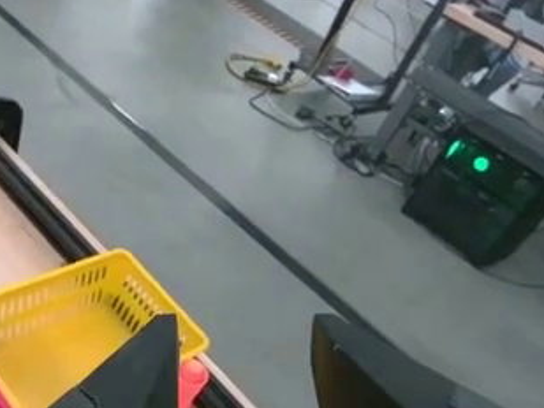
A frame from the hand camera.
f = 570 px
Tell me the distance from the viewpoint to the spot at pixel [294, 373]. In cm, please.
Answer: 170.7 centimetres
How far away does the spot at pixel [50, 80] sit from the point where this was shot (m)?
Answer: 2.480 metres
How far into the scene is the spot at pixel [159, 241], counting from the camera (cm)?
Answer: 192.1 centimetres
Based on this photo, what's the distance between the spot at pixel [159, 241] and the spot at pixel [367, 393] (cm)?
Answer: 188.6 centimetres
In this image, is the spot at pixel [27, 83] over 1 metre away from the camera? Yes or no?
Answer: yes
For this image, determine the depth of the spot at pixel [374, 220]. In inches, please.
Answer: 105.1 inches
